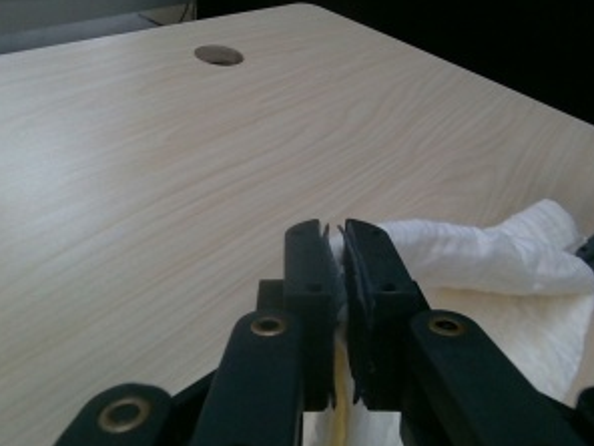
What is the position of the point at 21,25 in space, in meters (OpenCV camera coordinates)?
(-0.812, -0.581, 1.268)

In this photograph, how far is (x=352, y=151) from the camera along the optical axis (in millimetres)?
348

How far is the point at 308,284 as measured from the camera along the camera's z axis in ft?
0.262

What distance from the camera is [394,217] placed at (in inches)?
11.66

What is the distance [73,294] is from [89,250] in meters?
0.029

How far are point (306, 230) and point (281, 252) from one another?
152 millimetres

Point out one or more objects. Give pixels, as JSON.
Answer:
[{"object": "cloth", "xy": [488, 254]}]

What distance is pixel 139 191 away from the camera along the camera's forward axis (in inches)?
10.57

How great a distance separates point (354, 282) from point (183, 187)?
21.1 cm

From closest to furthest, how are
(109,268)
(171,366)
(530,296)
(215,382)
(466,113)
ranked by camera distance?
(215,382) → (171,366) → (109,268) → (530,296) → (466,113)

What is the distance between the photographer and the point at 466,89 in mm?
493

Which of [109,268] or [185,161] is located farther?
[185,161]

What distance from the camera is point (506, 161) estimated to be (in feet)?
1.257

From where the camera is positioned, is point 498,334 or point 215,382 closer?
point 215,382

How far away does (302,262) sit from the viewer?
0.288ft

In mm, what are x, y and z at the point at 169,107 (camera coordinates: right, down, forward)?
(-102, -92, 347)

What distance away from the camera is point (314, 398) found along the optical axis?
0.078 meters

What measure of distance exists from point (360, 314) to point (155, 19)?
6.908ft
